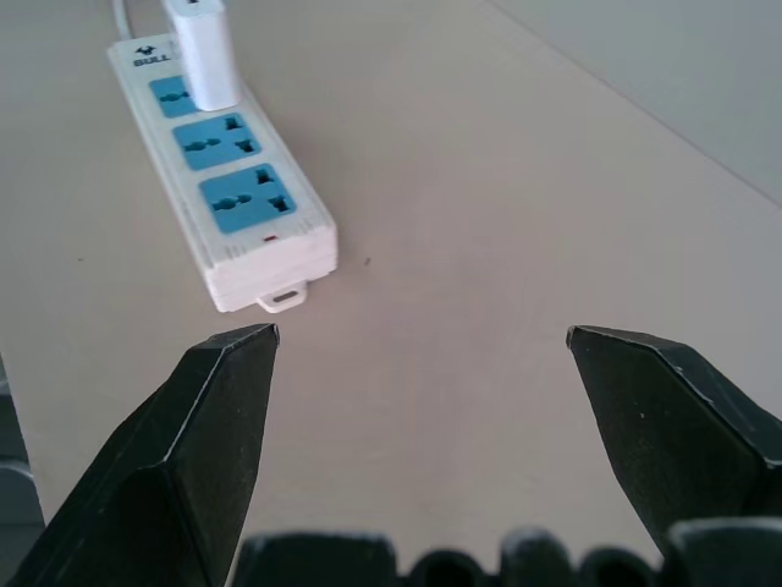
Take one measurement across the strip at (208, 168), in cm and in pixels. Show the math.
Actual size ≈ 5.7 cm
Opposite edges: (165, 187), (280, 137)
Apparent size = √((280 − 165)² + (187 − 137)²) = 125 px
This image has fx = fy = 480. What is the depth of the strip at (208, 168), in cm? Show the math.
Distance from the camera = focal length × actual size ÷ apparent size = 480 × 5.7 ÷ 125 = 21.9 cm
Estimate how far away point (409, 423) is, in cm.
19.6
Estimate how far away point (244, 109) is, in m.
0.239
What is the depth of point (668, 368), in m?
0.071
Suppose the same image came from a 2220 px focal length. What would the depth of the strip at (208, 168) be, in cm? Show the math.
Distance from the camera = focal length × actual size ÷ apparent size = 2220 × 5.7 ÷ 125 = 101.2 cm
